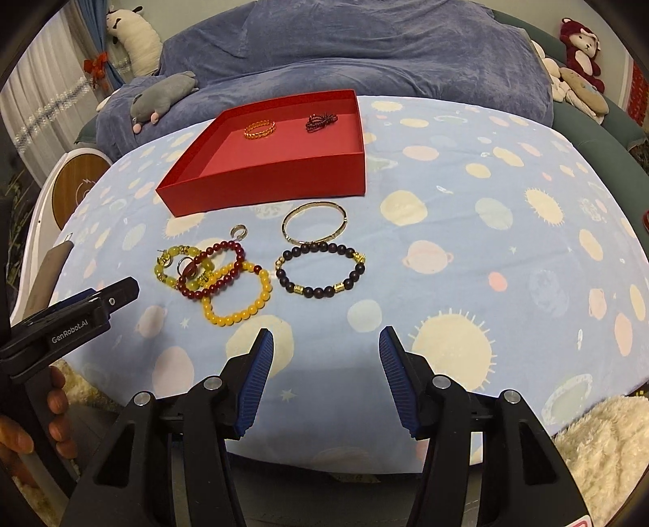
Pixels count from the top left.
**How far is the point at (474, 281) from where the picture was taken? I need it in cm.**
17.9 centimeters

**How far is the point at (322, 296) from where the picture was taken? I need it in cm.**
18.9 centimeters

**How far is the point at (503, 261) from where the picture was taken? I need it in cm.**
18.4 centimeters

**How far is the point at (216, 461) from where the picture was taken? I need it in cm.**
4.6 centimeters

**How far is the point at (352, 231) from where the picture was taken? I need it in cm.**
22.3 centimeters

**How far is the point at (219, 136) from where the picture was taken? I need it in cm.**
36.5 centimeters

